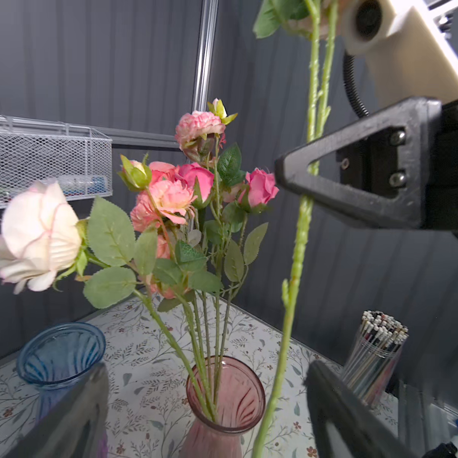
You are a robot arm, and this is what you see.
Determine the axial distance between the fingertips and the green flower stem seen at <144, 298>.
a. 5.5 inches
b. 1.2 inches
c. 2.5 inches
a
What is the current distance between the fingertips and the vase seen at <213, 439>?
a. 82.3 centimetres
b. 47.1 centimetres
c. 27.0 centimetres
c
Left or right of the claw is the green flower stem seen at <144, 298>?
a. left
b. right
a
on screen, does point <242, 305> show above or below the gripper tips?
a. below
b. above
b
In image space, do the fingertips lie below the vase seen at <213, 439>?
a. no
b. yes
a
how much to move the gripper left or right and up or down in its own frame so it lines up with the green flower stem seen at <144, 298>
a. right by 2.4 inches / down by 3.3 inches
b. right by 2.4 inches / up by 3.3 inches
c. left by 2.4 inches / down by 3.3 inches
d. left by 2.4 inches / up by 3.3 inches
c
